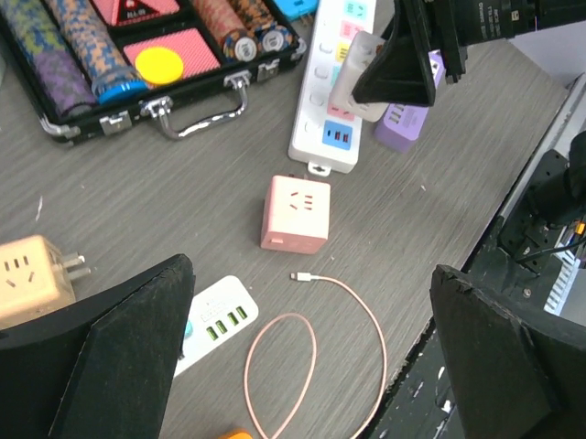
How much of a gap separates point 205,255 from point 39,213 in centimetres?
15.9

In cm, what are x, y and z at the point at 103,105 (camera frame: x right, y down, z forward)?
(-18.6, -11.2, 40.0)

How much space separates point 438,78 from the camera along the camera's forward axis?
521 mm

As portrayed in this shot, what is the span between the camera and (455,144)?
1.749ft

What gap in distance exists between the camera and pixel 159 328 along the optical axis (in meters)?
0.118

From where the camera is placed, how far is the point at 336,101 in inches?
16.33

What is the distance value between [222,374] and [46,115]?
0.296 meters

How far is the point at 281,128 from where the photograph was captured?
48.2 centimetres

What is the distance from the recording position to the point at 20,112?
422 mm

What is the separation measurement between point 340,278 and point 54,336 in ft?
1.217

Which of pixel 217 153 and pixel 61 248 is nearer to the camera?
pixel 61 248

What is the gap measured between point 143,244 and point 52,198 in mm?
97

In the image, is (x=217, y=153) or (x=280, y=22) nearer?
(x=217, y=153)

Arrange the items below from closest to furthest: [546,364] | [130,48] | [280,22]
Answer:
[546,364] → [130,48] → [280,22]

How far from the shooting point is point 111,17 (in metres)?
0.465

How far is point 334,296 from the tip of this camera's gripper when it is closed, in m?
0.283

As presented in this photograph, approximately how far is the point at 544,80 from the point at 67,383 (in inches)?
29.94

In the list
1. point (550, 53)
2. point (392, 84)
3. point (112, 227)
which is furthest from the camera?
point (550, 53)

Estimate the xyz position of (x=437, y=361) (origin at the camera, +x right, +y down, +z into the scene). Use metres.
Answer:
(0.157, 0.155, 0.419)

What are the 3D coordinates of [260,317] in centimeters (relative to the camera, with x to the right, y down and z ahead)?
(-3.2, 9.9, 39.9)

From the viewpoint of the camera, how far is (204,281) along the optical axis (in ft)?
1.315

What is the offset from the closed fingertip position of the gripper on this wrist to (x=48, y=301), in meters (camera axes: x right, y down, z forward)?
(-0.199, 0.045, 0.172)

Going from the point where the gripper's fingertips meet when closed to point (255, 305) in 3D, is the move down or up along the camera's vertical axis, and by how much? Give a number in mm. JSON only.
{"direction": "down", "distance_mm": 62}

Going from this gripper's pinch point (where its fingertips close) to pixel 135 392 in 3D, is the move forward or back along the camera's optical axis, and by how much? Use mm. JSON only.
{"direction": "back", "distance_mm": 46}

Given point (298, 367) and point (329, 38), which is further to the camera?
point (329, 38)

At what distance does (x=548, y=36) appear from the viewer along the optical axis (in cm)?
65.2

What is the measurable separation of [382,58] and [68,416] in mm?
319
